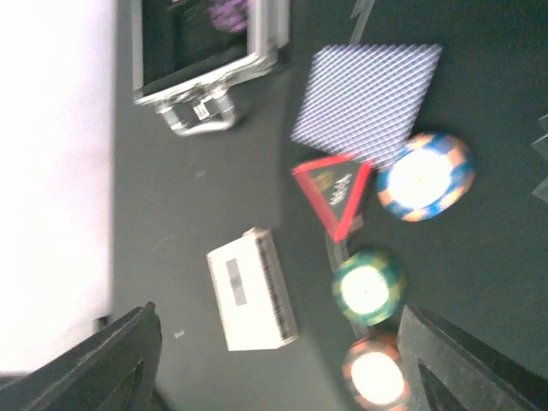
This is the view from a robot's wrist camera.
<question>Give me the signed offset of the blue diamond-backed playing card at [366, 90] from the camera along each of the axes x right, y forward, z up, in centimeters.</question>
<answer>5.6, 19.4, 6.8</answer>
<question>State the position of the blue-white-orange round chip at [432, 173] relative to the fingertips of the gripper as x, y, z values in centimeters, with the camera axes being x right, y forward, z up.</question>
<answer>7.7, 6.8, 5.0</answer>
